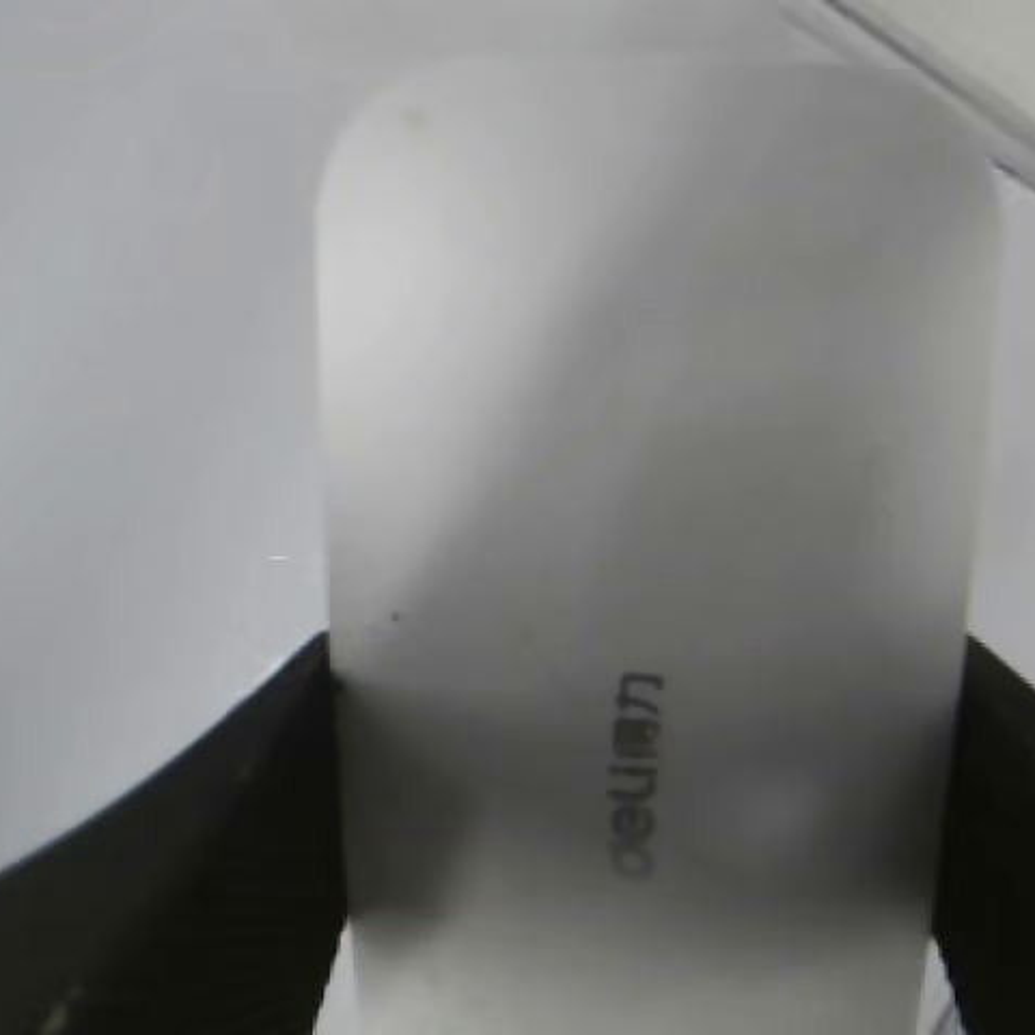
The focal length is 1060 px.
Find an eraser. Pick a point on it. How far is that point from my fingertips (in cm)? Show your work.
Where the fingertips would meet: at (635, 700), depth: about 12.1 cm
Eraser: at (652, 475), depth: about 9.8 cm
Ahead = object depth - fingertip depth = 9.8 - 12.1 = -2.3 cm
Right of the fingertips: about 0.2 cm
Down from the fingertips: about -2.6 cm
Straight-line distance = sqrt(ahead^2 + right^2 + down^2) = sqrt((-2.3)^2 + 0.2^2 + (-2.6)^2) = 3.5 cm
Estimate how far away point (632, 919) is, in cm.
10.8
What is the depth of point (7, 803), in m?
0.306
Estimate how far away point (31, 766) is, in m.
0.308
